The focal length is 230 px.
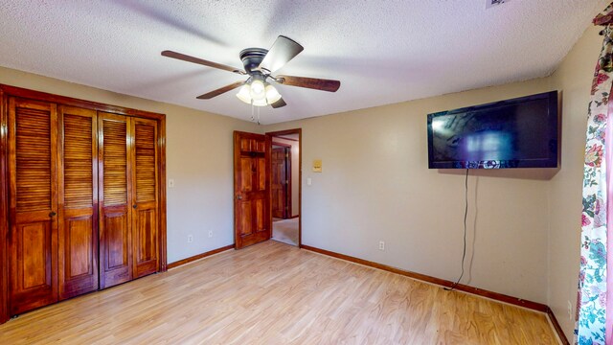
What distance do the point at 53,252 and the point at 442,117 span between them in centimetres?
417

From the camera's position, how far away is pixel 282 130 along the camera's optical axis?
13.7 ft

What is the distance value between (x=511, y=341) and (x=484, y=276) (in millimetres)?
731

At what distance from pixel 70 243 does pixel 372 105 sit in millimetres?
3781

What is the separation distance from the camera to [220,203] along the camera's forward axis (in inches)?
149

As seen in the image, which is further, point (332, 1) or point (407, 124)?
point (407, 124)

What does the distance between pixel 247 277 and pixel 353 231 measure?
5.19 ft

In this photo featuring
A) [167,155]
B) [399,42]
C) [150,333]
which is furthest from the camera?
[167,155]

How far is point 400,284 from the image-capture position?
276 centimetres

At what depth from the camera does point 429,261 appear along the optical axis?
279 centimetres

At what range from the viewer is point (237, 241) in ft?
12.7

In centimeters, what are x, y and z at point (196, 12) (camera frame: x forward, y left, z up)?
(131, 62, 90)

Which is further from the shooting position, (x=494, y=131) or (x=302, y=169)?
(x=302, y=169)

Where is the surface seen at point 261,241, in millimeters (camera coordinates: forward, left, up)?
(4301, 842, -1267)

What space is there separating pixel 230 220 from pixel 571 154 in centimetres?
401

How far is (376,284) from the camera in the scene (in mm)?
2766

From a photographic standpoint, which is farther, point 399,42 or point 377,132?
point 377,132

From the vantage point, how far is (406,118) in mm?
2920

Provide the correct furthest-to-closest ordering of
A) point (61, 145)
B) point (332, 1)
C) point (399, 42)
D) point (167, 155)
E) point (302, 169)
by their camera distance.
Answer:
point (302, 169) > point (167, 155) > point (61, 145) > point (399, 42) > point (332, 1)

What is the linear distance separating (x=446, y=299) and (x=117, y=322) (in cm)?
316

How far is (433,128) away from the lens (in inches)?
99.9

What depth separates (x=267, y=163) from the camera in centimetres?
440

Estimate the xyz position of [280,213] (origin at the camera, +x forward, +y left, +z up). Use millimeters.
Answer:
(6535, 740, -1144)
